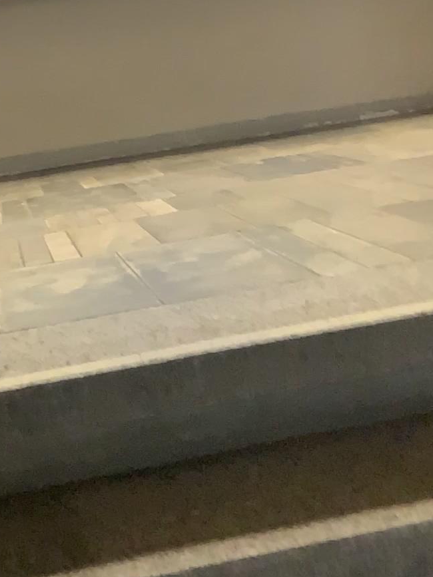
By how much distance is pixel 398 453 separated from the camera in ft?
4.85

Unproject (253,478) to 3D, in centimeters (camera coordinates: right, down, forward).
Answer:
(5, 25, 145)

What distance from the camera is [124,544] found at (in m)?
1.29

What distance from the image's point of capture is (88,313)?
1778mm

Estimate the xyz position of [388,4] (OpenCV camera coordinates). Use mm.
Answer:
(763, -1259, 4719)

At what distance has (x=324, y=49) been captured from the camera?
184 inches

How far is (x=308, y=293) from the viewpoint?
1720mm

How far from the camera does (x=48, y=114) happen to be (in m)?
4.48

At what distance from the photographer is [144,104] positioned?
14.9ft

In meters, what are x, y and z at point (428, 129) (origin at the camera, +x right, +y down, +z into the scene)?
(0.78, -0.59, 3.99)

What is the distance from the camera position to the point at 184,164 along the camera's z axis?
13.6 ft

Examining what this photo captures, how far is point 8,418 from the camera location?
1.46 m

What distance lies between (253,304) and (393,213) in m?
0.72
